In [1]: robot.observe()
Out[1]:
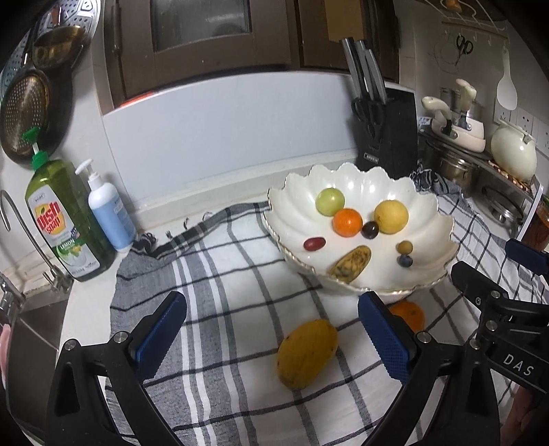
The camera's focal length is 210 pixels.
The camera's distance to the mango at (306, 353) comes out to 166 millimeters.
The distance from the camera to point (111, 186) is 280 millimeters.
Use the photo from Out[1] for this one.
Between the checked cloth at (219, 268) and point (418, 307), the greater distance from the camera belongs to the checked cloth at (219, 268).
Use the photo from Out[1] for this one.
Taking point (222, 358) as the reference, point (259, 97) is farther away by 138 millimeters.
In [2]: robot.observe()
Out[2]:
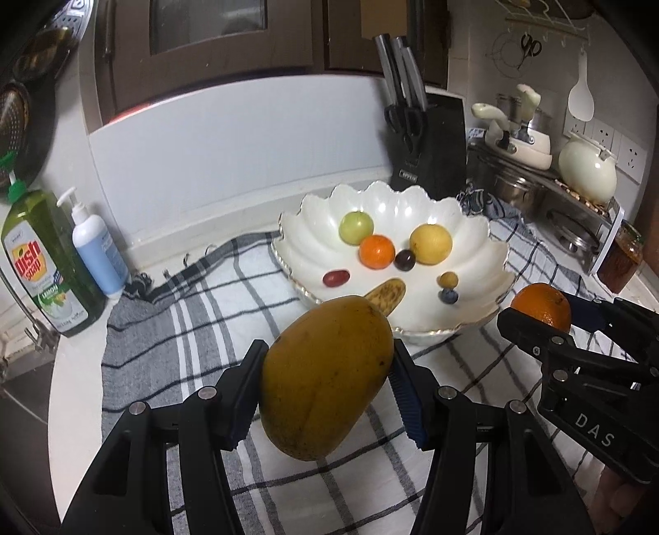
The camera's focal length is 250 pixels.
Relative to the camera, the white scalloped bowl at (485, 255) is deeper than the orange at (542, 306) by 182 millimeters.
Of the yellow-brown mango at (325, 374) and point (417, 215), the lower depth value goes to the yellow-brown mango at (325, 374).
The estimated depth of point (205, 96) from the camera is 259 millimeters.
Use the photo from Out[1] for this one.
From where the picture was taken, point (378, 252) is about 283 millimeters away.
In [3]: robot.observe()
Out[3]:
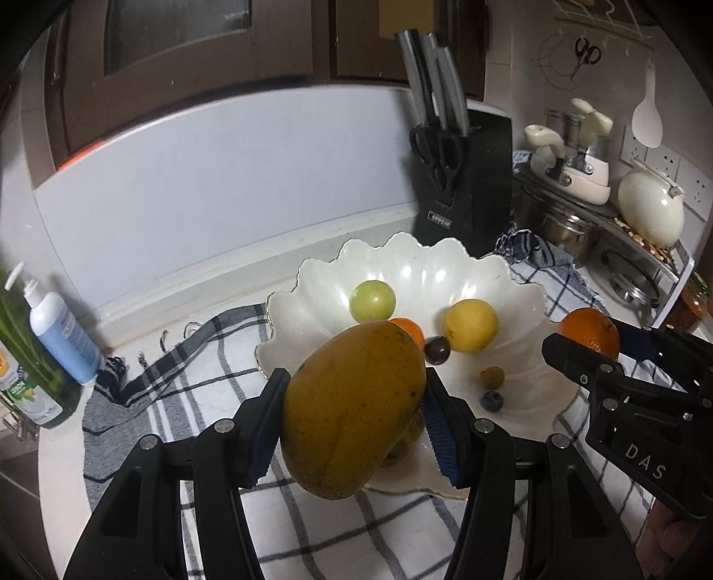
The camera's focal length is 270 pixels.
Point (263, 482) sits 182 millimeters from the camera.
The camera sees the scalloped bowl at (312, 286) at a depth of 283 millimeters.
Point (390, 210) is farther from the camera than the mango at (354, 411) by 331 millimeters.
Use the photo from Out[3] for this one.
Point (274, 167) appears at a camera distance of 289 millimeters.
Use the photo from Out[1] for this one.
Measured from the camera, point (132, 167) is 318 millimeters away.
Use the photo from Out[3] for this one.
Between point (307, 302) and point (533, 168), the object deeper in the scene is point (533, 168).
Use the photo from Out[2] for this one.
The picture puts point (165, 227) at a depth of 349 millimeters.
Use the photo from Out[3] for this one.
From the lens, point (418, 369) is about 98 millimeters away.
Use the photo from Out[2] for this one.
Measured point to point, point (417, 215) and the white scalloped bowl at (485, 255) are 129 millimeters apart.
